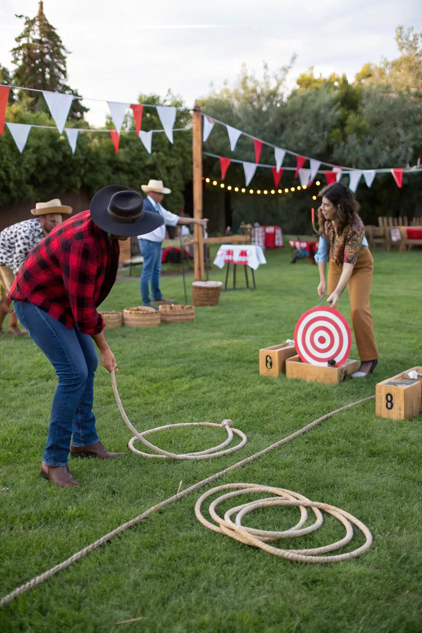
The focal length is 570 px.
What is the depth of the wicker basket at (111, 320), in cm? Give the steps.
Endpoints: (101, 315), (122, 315)
Real size ≈ 29.6 cm
Apparent size = 122 − 101 = 21 px
Depth = focal length × real size / apparent size = 570 × 29.6 / 21 = 803.4 cm
